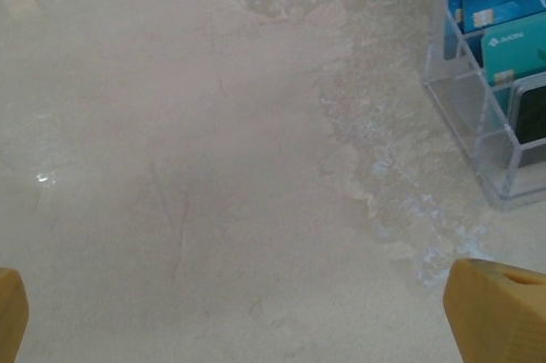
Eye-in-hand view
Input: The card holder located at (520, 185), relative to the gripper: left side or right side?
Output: right
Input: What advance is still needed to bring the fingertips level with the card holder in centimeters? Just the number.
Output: 13.3
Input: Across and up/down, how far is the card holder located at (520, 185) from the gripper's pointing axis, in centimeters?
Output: right: 16.6; down: 6.3
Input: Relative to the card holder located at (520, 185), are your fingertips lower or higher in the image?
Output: lower
